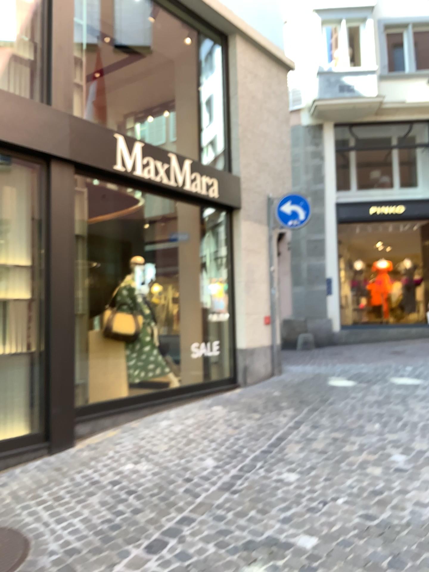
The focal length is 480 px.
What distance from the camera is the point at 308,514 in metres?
2.90

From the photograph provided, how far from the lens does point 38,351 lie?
4.33m

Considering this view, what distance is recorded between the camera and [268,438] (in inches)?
172

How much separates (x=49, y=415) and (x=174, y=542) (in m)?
2.12

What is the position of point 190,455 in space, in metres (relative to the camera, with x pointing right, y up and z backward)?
(-0.21, -1.43, -4.03)

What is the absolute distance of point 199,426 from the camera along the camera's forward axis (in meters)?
4.80

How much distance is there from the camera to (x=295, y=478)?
3.44 meters

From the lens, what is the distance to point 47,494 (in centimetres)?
346

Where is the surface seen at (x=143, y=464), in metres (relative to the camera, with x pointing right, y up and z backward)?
(-0.58, -1.45, -3.88)

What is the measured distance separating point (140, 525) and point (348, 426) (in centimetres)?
229

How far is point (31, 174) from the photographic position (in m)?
4.41

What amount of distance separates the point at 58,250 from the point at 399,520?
3.47m

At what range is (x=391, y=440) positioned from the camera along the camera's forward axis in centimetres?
399

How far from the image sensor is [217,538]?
8.93 feet

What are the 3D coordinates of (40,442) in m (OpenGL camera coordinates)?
(-1.58, -1.43, -4.38)
